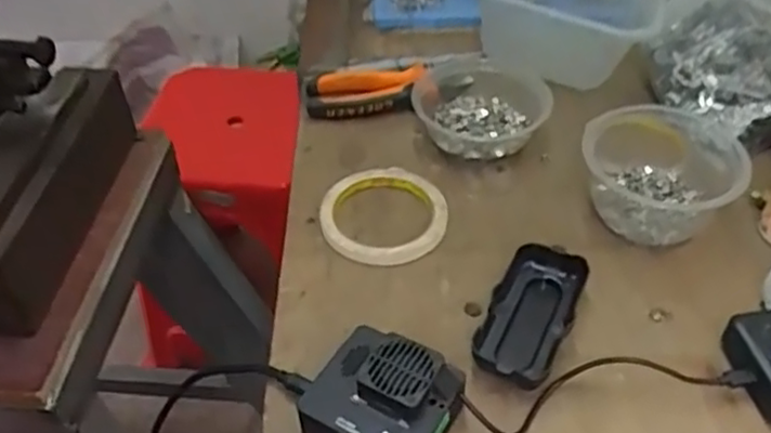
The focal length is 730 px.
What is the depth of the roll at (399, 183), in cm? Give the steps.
Edge pixels: (318, 217), (448, 216)
Actual size ~ 10.2 cm
Size in pixels = sqrt((448 - 318)**2 + (217 - 216)**2) = 130 px
Depth = focal length * actual size / size in pixels = 730 * 10.2 / 130 = 57.3 cm
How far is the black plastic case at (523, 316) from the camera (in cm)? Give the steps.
Edge pixels: (561, 252), (500, 376)
Actual size ~ 9.3 cm
Size in pixels = sqrt((561 - 500)**2 + (376 - 252)**2) = 138 px
Depth = focal length * actual size / size in pixels = 730 * 9.3 / 138 = 49.2 cm
